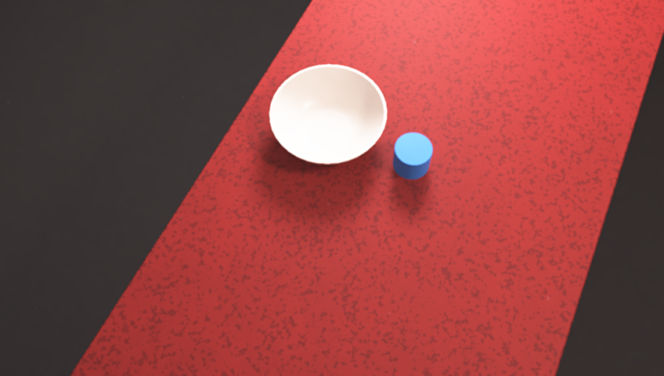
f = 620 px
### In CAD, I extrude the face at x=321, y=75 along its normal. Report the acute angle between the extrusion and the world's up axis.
63 degrees

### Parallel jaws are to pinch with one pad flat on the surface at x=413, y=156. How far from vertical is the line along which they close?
0 degrees

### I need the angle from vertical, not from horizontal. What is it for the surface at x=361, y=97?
41 degrees

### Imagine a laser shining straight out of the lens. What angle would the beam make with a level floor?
64 degrees

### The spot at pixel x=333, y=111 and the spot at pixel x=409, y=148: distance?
5 inches

